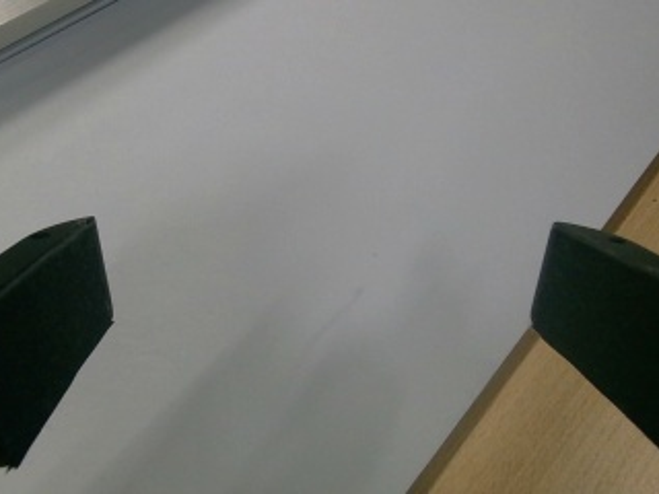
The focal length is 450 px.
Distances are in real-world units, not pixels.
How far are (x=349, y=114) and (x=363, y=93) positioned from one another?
1.4 cm

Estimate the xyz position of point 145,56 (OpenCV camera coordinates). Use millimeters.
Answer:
(-88, -91, 206)

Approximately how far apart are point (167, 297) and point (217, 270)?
0.018 meters

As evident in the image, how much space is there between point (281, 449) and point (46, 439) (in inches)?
2.60

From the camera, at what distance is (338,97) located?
19.3 cm

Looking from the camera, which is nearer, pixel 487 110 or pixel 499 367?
pixel 499 367

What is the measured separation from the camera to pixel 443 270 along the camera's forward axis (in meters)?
0.151

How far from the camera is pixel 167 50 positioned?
0.208m

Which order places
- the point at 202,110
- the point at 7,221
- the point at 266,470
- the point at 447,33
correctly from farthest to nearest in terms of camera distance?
1. the point at 447,33
2. the point at 202,110
3. the point at 7,221
4. the point at 266,470

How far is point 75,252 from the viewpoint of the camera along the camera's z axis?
0.079 metres

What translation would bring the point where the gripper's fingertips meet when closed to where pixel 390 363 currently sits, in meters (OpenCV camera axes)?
(0.018, 0.032, 0.022)

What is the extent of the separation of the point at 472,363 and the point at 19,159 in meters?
0.186

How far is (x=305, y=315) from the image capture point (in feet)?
0.462

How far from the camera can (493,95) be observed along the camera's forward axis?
0.645 ft

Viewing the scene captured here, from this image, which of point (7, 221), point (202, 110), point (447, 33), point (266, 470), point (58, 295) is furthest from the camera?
point (447, 33)

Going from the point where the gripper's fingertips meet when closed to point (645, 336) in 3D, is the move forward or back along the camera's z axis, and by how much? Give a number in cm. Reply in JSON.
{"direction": "back", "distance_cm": 4.0}

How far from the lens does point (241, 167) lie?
0.563ft

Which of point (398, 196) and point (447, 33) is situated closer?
point (398, 196)

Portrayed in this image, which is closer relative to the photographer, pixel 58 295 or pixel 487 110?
pixel 58 295

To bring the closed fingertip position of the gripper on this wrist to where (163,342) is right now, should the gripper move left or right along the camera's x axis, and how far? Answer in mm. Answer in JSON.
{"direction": "left", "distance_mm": 51}

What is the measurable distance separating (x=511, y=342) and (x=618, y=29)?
0.574 feet

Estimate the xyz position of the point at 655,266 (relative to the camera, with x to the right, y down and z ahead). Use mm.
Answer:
(49, 3, 72)

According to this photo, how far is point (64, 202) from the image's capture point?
0.160 metres

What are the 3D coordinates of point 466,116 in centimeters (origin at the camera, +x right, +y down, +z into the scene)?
(5.6, -5.4, 19.0)

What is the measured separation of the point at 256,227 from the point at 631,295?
0.368 ft

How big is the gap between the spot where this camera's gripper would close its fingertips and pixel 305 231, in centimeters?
4.7

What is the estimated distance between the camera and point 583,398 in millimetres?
144
